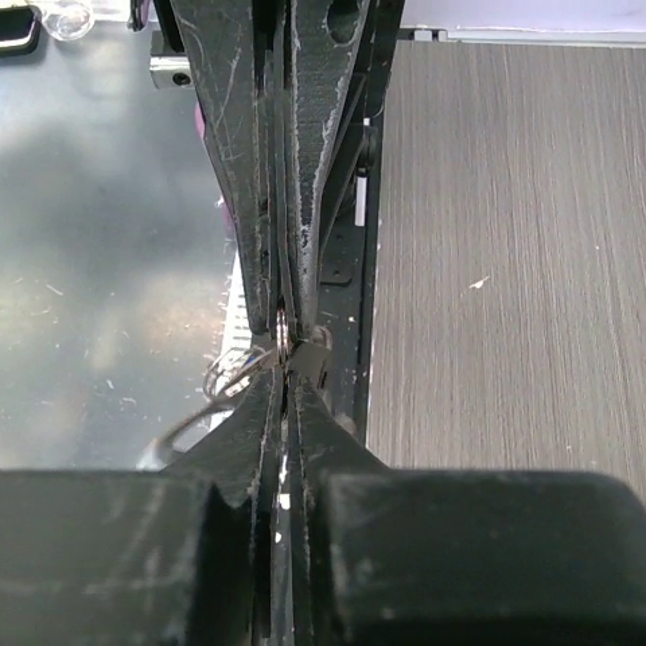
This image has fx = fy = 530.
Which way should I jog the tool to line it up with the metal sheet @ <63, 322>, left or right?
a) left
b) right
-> a
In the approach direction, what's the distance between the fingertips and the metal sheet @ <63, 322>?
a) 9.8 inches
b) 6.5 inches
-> a
